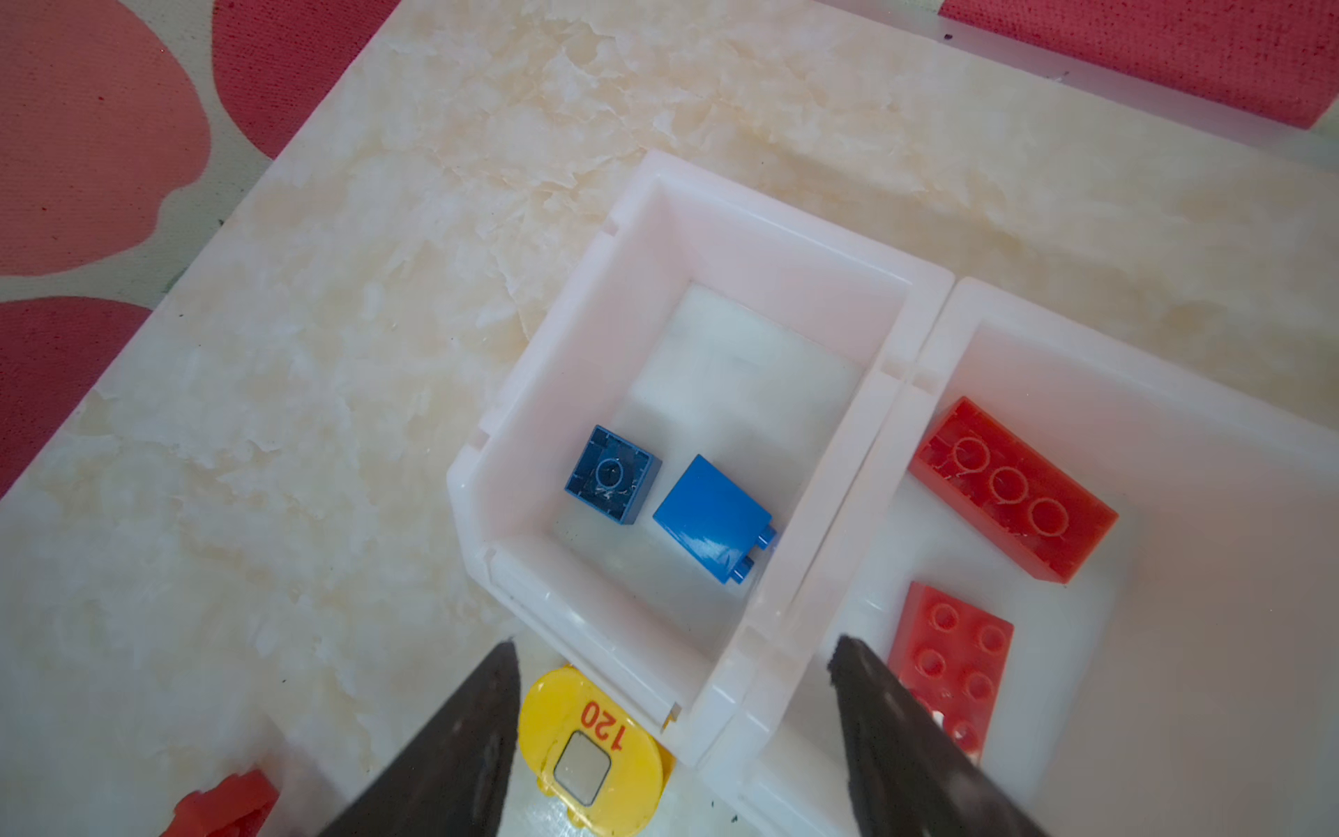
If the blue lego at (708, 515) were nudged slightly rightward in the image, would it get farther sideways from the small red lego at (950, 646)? no
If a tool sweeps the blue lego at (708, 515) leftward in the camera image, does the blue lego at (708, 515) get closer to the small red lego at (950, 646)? no
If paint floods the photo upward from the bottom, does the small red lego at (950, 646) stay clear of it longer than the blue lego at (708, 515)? no
